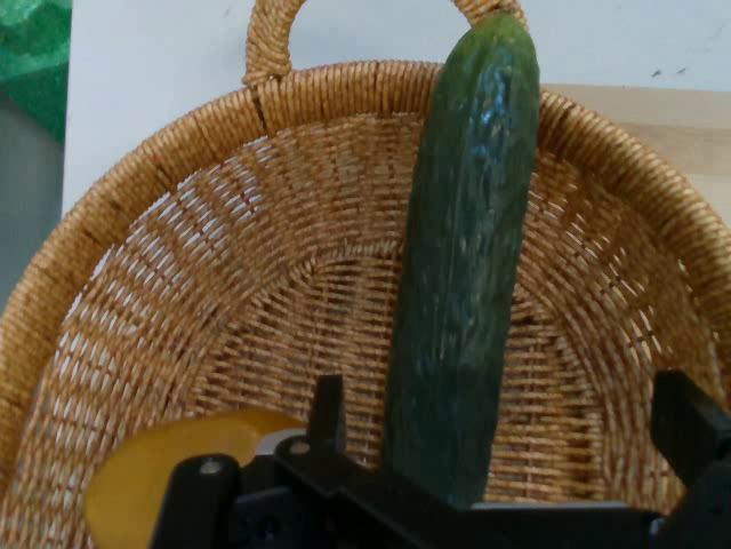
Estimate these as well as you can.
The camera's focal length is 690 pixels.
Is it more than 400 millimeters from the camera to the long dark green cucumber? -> Nope
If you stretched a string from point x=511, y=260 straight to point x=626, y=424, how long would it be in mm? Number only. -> 83
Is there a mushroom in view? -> Nope
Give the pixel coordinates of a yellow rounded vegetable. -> x=154, y=482
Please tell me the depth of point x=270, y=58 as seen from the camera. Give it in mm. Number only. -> 262
